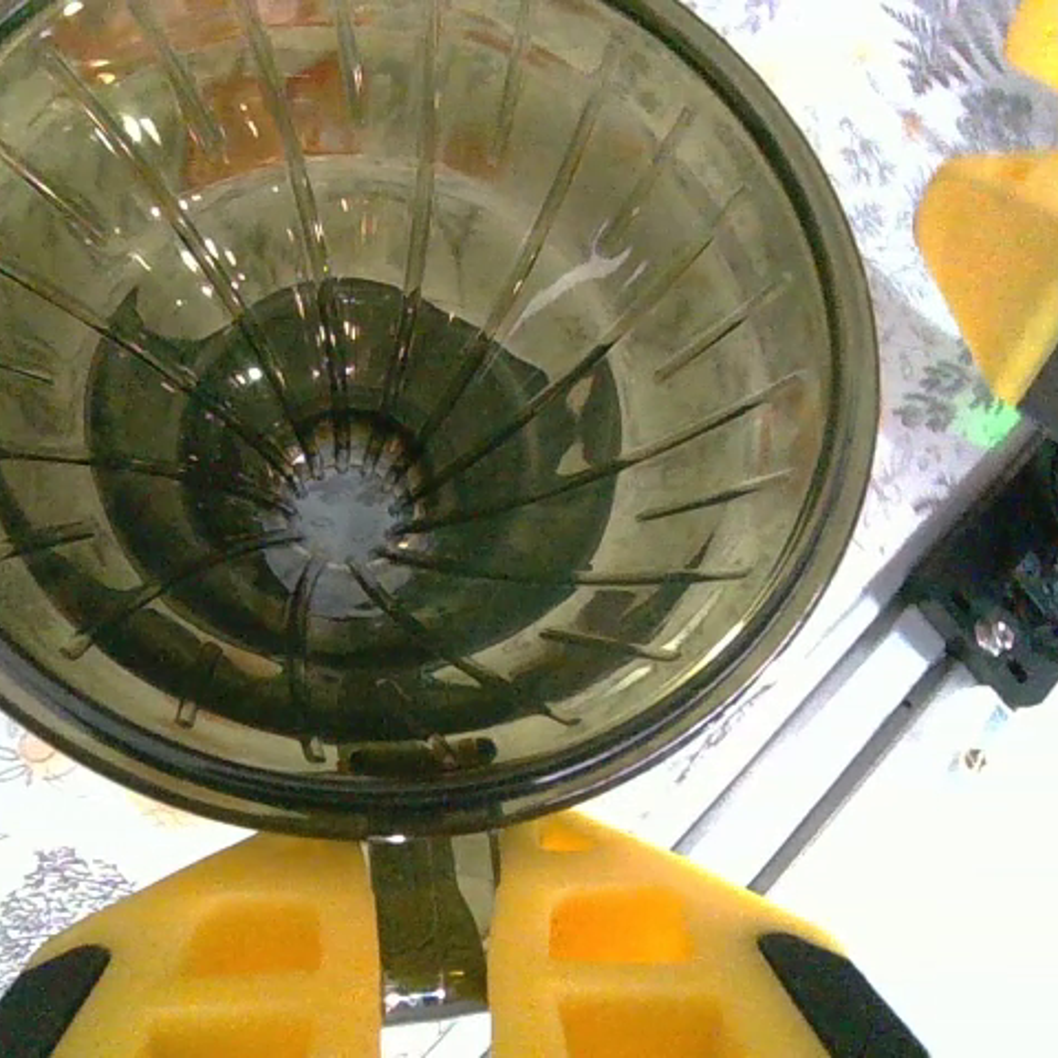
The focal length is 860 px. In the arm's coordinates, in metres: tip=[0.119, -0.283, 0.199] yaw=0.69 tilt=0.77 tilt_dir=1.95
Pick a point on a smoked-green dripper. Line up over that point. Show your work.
Smoked-green dripper: pixel (344, 397)
Spot straight below the gripper: (262, 801)
Error right in the image ≈ -0.003 m
Error up in the image ≈ 0.071 m
Image right, in the arm's axes = (cos(yaw), sin(yaw)) = (cos(0.69), sin(0.69)) = (0.771, 0.637)
Image up, in the arm's axes = (-sin(yaw), cos(yaw)) = (-0.637, 0.771)
Move = error right · image right + error up · image up = -0.003 · (0.771, 0.637) + 0.071 · (-0.637, 0.771) = (-0.048, 0.053) m
New position = tip + move = (0.119, -0.283) + (-0.048, 0.053) = (0.071, -0.230) m
Distance to move = √((-0.048)² + 0.053²) = 0.072 m
Lined up before moving (within 0.02 m)? 0.072 ≥ 0.02, so no
